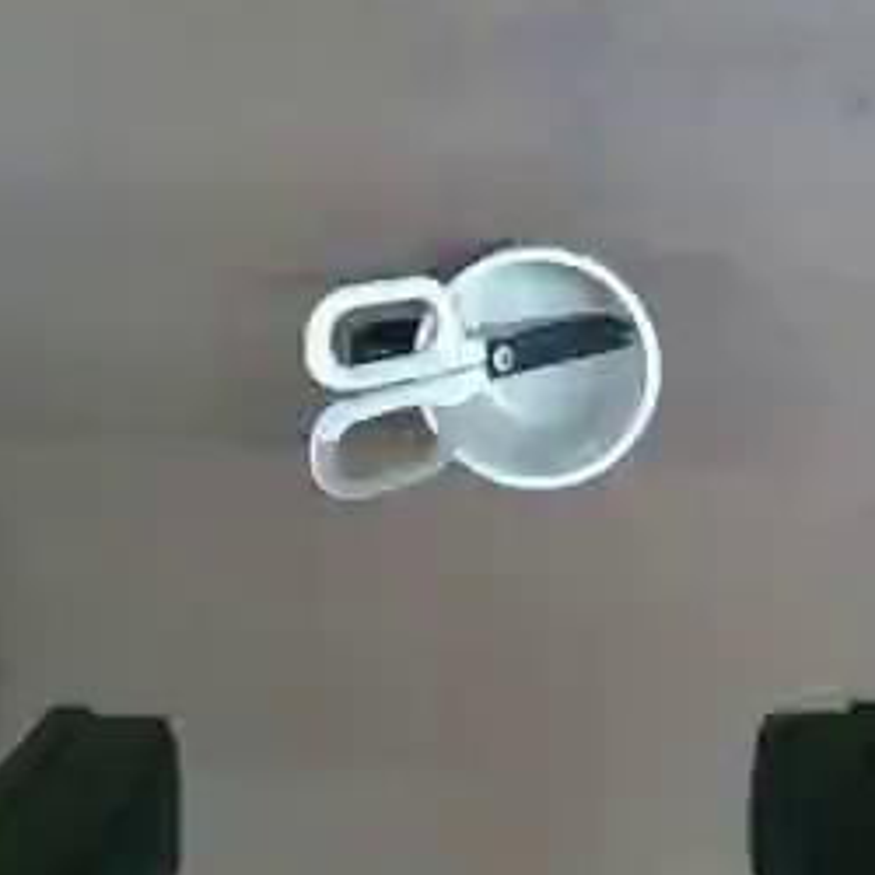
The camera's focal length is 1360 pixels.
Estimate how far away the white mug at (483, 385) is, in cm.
57.0
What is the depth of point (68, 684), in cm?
64.1
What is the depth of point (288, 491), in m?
0.625
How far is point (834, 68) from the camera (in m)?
0.591
